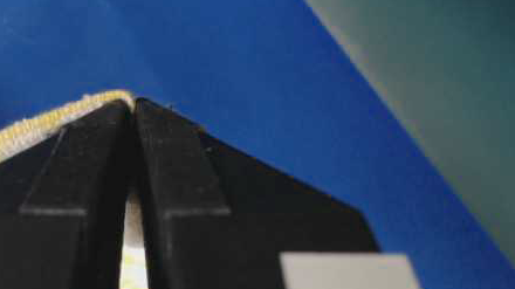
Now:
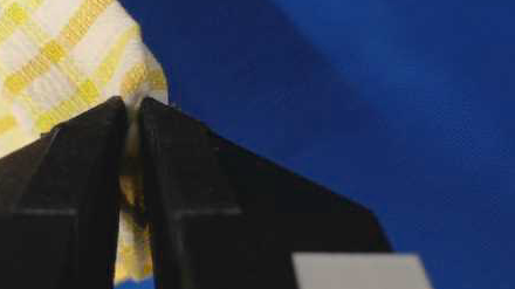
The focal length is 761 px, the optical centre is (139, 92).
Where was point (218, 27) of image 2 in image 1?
hidden
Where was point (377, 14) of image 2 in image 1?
hidden
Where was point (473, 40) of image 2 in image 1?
hidden
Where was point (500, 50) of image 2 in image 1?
hidden
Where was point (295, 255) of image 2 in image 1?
on the gripper
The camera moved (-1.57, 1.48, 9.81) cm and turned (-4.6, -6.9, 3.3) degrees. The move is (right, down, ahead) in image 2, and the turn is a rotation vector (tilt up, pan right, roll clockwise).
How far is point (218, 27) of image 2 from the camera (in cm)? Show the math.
In image 1: hidden, so can't triangulate
Depth ≈ 23.6 cm
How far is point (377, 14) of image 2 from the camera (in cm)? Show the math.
In image 1: hidden, so can't triangulate
Depth ≈ 22.9 cm
